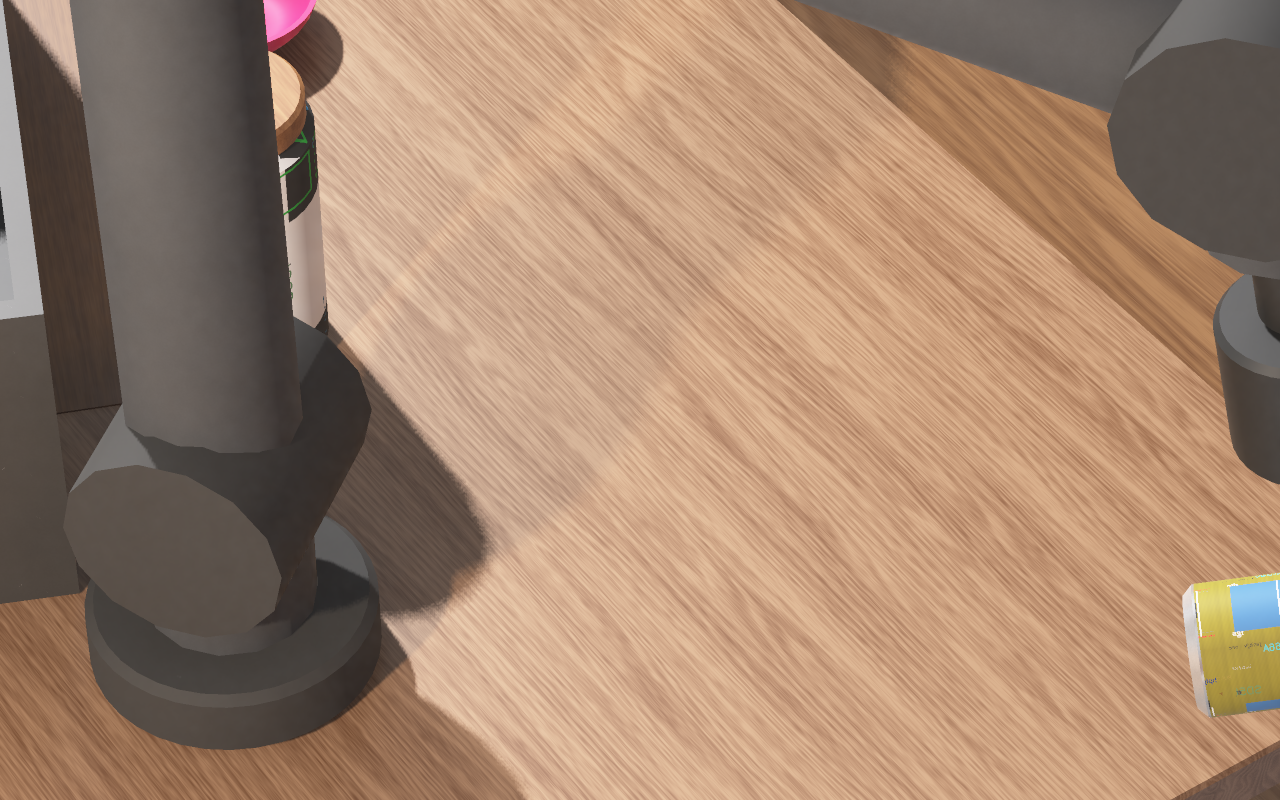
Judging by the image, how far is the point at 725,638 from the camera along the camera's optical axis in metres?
2.00

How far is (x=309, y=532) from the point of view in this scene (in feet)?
6.25

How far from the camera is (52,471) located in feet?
6.46

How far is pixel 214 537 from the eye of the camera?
1871 millimetres

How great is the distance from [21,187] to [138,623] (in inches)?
7.73

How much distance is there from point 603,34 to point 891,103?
155 millimetres

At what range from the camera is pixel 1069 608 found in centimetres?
201.5

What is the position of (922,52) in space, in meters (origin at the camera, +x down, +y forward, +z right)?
(-0.171, 2.223, 0.139)

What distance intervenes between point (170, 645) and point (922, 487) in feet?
1.18

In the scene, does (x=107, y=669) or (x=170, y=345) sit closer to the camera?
(x=170, y=345)

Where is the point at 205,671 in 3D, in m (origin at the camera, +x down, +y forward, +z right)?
(0.117, 1.942, -0.187)

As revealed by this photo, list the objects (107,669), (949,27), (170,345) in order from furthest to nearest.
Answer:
1. (107,669)
2. (170,345)
3. (949,27)

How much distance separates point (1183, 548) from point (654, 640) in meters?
0.25

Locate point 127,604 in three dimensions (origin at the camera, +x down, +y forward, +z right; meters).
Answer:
(0.087, 1.919, -0.218)

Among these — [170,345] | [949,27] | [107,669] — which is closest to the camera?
[949,27]

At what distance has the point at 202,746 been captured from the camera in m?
1.95

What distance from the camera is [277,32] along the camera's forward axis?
2.30 meters

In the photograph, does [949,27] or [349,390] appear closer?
[949,27]

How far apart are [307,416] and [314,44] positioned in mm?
446

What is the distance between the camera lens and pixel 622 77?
2285 millimetres

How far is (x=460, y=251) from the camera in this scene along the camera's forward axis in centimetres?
219.0

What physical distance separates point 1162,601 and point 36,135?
0.62 meters
